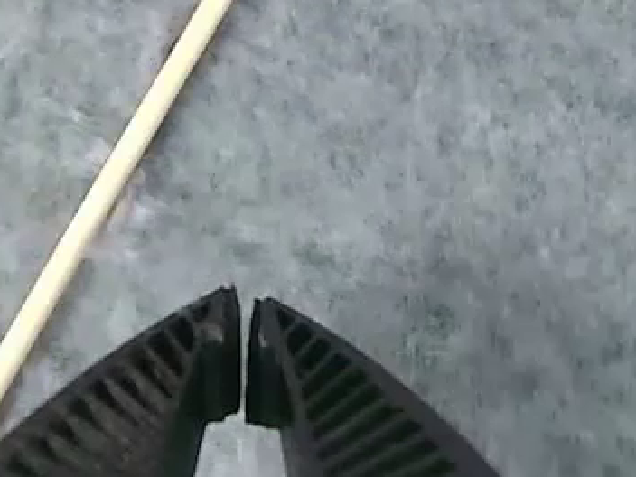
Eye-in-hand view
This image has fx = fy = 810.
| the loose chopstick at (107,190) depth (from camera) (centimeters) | 17.2 |
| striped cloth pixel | not in this picture |
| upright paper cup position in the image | not in this picture |
